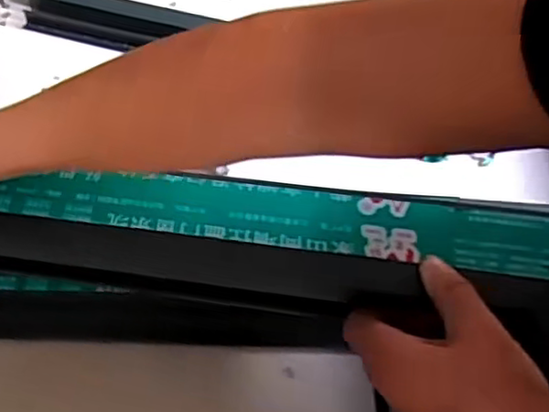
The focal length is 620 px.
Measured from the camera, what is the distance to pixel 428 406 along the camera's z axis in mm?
356

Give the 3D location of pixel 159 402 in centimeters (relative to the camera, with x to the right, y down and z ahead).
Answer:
(-12.1, 19.4, 66.0)

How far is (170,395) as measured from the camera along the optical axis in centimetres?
66.6

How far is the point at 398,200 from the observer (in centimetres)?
43.1

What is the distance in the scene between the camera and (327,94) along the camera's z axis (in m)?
0.30

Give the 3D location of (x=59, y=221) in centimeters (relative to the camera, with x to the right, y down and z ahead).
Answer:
(-14.2, 1.0, 39.5)

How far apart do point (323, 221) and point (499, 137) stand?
6.10 inches

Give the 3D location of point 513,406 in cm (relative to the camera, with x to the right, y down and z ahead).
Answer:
(10.6, 8.8, 33.9)

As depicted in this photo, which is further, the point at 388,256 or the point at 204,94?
the point at 388,256

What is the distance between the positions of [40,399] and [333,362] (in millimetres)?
283

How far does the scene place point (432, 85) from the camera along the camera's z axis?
27.9cm

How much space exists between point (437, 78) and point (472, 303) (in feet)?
0.48

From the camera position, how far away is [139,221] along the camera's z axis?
0.40 meters

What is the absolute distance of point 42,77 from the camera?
722 millimetres

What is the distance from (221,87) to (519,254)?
0.715 feet

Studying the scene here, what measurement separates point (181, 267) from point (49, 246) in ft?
0.29

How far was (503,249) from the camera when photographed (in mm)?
423

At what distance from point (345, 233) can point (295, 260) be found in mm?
37

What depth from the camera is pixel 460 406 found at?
345 millimetres
